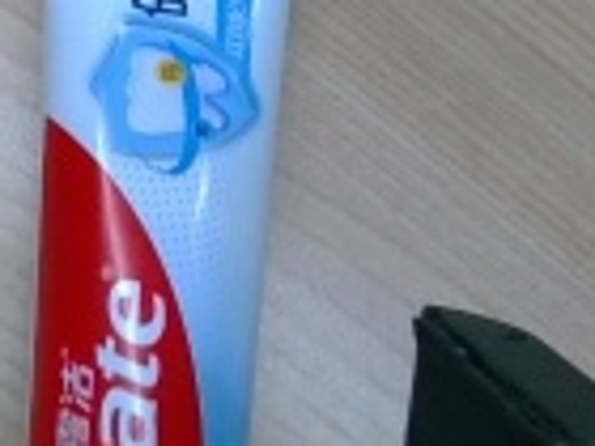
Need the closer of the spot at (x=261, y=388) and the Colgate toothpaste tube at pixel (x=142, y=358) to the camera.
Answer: the Colgate toothpaste tube at pixel (x=142, y=358)
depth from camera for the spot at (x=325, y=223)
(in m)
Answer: approximately 0.194 metres
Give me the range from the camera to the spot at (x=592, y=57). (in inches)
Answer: approximately 8.5 inches
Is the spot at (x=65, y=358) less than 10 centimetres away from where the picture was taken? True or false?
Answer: false
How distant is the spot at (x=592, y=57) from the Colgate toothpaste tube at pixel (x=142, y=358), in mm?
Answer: approximately 123 millimetres
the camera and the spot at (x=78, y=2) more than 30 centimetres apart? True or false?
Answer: false
